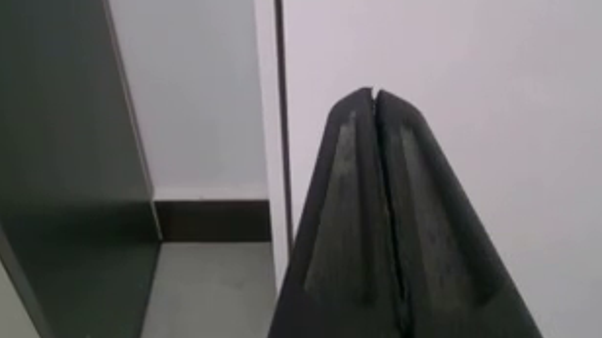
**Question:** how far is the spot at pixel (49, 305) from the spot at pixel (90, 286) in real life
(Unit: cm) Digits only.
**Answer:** 9.1

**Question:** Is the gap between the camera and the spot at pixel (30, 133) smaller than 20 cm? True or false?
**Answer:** False.

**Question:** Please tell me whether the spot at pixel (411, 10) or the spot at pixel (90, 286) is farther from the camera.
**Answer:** spot at pixel (90, 286)

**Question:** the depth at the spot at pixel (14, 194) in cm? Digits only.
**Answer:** 43.4

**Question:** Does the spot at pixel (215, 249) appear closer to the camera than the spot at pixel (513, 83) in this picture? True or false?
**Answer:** False.

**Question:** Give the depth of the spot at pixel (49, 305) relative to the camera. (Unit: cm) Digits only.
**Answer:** 49.6

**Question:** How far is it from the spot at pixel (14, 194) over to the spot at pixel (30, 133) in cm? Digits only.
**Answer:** 4.8

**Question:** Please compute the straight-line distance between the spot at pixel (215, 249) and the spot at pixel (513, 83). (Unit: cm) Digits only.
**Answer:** 56.2

